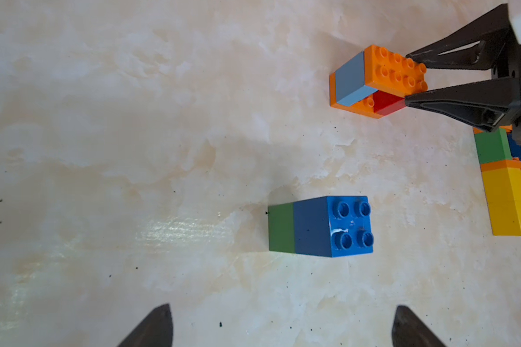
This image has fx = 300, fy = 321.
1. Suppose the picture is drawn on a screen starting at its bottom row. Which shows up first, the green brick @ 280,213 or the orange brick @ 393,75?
the green brick
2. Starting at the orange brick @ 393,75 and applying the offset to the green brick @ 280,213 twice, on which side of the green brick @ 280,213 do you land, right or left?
left
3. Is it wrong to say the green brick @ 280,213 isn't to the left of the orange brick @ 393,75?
yes
